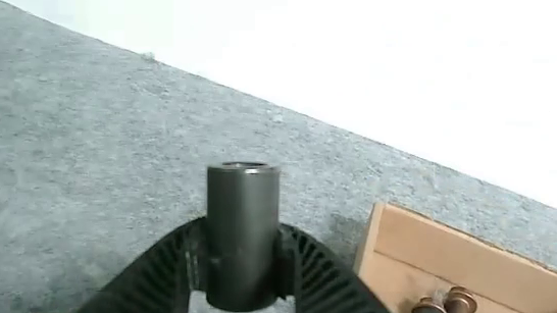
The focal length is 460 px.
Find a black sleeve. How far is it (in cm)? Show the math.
Position in the image: (241, 229)
Endpoints: (207, 237), (275, 237)
Apparent span = 275 − 207 = 68 px
Real span ≈ 1.8 cm
Distance from the camera = focal length × real span / apparent span = 460 × 1.8 / 68 = 12.2 cm
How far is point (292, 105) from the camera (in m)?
0.474
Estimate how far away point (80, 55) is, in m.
0.454
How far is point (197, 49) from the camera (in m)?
0.474
